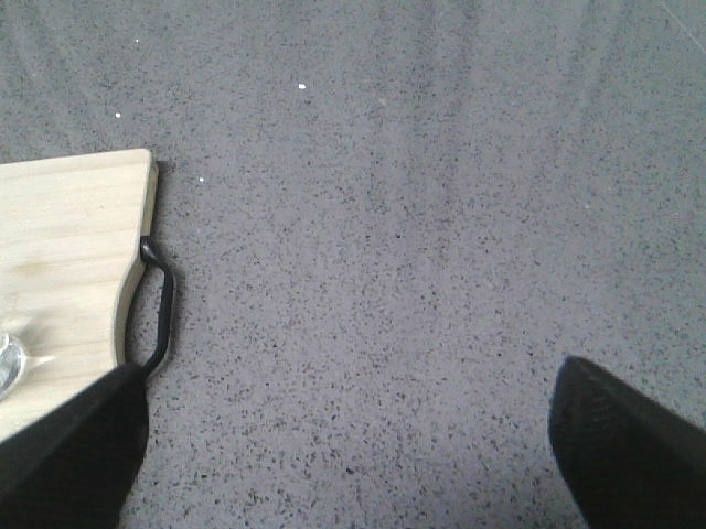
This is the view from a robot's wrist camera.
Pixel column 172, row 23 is 0.000 meters above the countertop.
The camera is 0.282 meters above the countertop.
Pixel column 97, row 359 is 0.018 meters above the countertop.
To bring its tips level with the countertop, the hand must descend 0.169 meters.
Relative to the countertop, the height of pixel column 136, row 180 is 0.018 meters.
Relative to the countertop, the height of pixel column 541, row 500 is 0.000 meters.
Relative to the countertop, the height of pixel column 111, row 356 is 0.018 meters.
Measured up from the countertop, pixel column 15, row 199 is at 0.018 meters.
